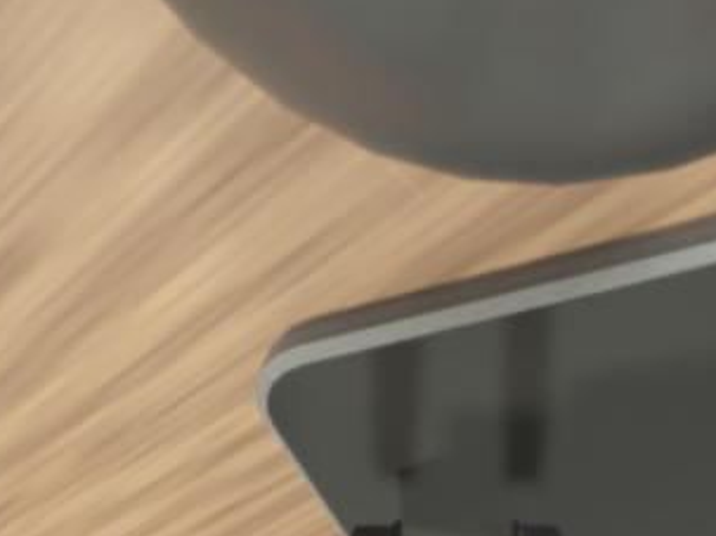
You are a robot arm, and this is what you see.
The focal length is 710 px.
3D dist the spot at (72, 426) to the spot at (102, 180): 1.8 inches
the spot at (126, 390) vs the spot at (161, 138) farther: the spot at (126, 390)
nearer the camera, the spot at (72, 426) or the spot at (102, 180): the spot at (102, 180)
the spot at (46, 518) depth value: 5.3 inches
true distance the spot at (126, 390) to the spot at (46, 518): 1.5 inches
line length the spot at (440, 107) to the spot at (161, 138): 2.6 inches
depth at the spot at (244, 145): 3.5 inches
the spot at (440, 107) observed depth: 1.2 inches
